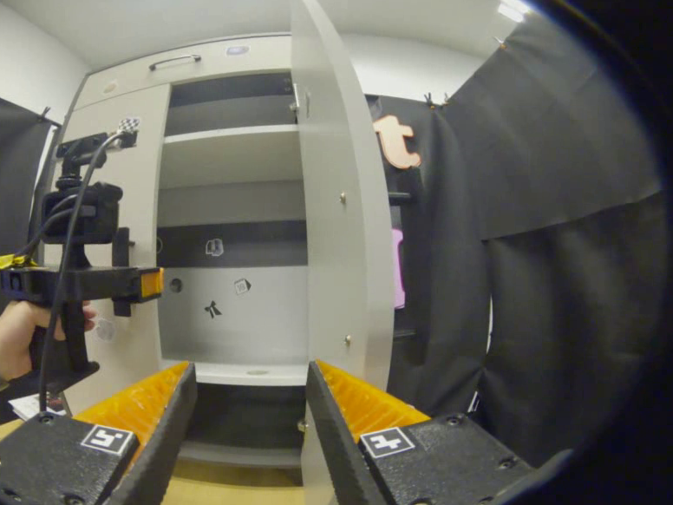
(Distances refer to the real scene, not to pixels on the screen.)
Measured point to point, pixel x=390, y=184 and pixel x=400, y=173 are seven centimetres apart.
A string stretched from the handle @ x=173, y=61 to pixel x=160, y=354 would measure sixty-five centimetres.
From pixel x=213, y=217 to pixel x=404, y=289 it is sixty-nine centimetres.
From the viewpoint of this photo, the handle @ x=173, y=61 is thirty-seven centimetres away.
